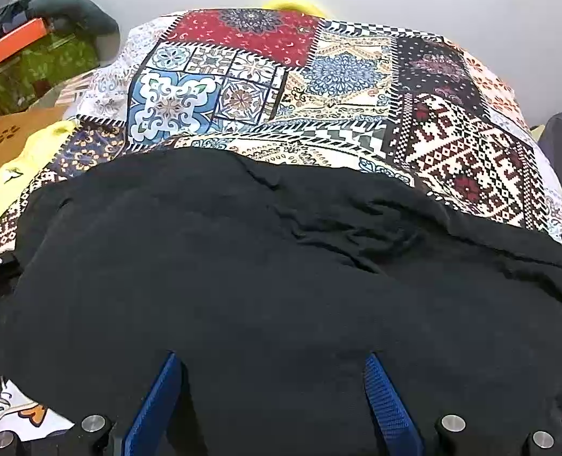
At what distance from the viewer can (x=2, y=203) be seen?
35.5 cm

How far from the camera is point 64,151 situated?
16.76 inches

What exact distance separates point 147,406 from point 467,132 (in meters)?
0.436

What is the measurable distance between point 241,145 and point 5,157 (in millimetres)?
625

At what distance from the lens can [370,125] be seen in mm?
373

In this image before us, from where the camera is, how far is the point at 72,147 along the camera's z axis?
43.3 cm

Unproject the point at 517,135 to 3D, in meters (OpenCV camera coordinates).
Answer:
(0.345, -0.150, 0.386)

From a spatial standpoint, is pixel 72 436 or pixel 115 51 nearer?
pixel 72 436

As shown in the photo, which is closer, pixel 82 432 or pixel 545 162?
pixel 82 432

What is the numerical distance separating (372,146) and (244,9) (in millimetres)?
413

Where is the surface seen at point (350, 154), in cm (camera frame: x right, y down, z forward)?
(6.3, -6.7, 29.3)

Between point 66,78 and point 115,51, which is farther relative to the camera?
point 115,51

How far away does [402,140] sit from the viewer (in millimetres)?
356

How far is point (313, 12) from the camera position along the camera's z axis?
107.8cm

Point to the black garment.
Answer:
(280, 285)

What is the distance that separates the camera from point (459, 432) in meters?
0.060

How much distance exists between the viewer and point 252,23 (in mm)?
519

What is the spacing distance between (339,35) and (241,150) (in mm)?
418
